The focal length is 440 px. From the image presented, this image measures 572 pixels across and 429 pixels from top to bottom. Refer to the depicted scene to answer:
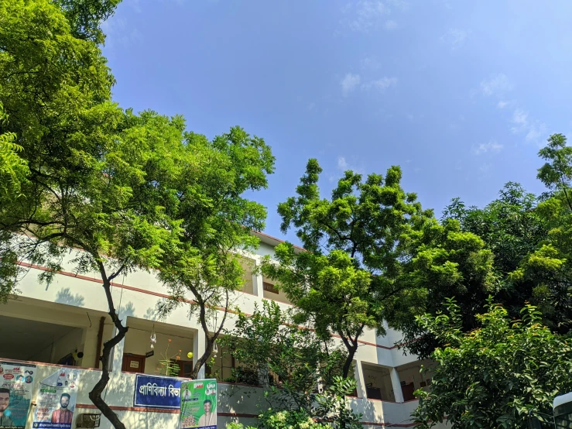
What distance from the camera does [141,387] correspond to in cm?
993

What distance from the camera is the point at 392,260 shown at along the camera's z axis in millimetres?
11844

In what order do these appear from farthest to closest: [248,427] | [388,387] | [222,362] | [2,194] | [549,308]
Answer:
[388,387]
[222,362]
[549,308]
[248,427]
[2,194]

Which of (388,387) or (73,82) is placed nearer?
(73,82)

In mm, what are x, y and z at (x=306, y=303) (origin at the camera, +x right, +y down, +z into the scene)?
(492, 2187, 10773)

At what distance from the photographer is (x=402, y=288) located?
1153 centimetres

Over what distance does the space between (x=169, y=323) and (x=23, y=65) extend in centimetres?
726

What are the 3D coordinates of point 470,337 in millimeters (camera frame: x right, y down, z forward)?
(3678, 2439, 8758)

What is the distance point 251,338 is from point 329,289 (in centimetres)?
248

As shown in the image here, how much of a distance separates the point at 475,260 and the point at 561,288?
2.46 m

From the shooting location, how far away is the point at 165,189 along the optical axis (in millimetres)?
9125

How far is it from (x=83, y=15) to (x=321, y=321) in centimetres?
805

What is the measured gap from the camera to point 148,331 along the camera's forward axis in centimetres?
1287

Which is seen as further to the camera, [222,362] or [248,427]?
[222,362]

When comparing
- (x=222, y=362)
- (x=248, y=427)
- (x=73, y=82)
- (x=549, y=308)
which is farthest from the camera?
(x=222, y=362)

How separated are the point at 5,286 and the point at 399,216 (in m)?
9.12

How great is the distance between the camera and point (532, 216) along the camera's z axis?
12820 millimetres

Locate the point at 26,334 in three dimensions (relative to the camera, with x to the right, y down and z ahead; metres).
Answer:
(-7.38, 3.42, 12.53)

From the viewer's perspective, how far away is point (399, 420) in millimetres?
14789

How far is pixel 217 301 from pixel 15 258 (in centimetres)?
429

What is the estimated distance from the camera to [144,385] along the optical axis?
32.8 ft

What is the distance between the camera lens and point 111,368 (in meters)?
9.80

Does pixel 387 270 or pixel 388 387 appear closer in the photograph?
pixel 387 270
